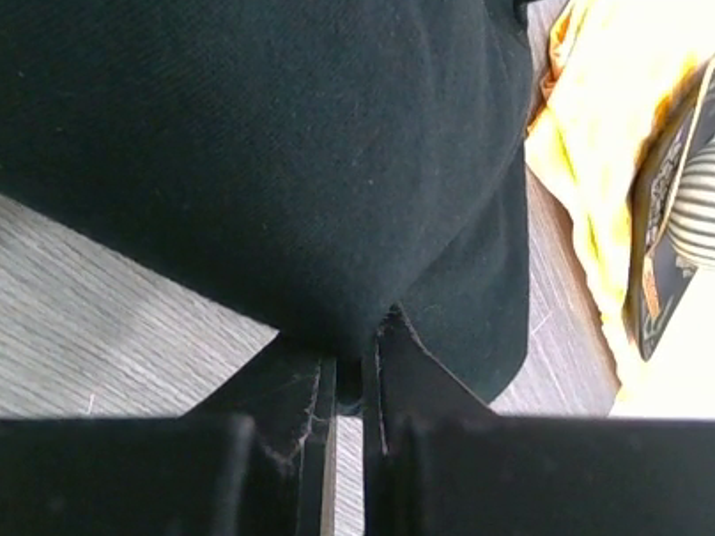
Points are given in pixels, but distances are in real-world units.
From the point at x=714, y=329, how far is the point at x=172, y=345? Answer in a sentence.
Answer: distance from the point at x=714, y=329 to the point at x=172, y=345 is roughly 24.6 inches
Please tell me whether the point at x=103, y=128 or the point at x=376, y=402 is farther from the camera. Answer in a sentence.
Answer: Given the point at x=103, y=128 and the point at x=376, y=402, the farther one from the lens is the point at x=103, y=128.
Is it more than 6 inches from the camera to the point at x=172, y=345?
Answer: yes
From this vantage point, how far off is the point at x=464, y=2? Answer in a sentence.
Answer: From where the picture was taken, the point at x=464, y=2 is about 7.3 inches away.
